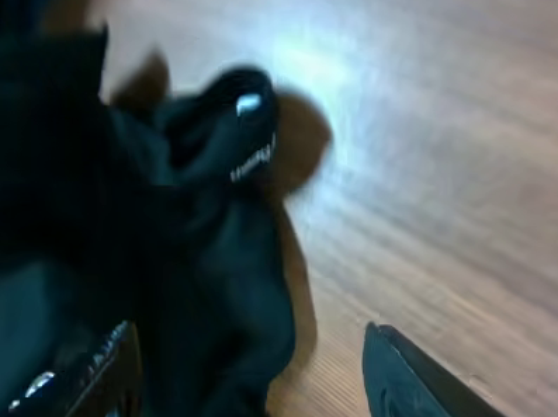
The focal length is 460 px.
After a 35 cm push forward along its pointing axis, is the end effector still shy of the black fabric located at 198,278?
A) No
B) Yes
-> A
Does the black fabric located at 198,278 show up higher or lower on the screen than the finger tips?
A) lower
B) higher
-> B
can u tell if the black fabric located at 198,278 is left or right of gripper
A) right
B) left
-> B
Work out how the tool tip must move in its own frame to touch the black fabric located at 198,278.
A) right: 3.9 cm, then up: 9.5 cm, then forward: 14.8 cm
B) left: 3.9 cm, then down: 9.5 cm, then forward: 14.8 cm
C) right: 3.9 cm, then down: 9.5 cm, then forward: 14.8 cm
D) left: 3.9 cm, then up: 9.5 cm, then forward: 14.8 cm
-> B
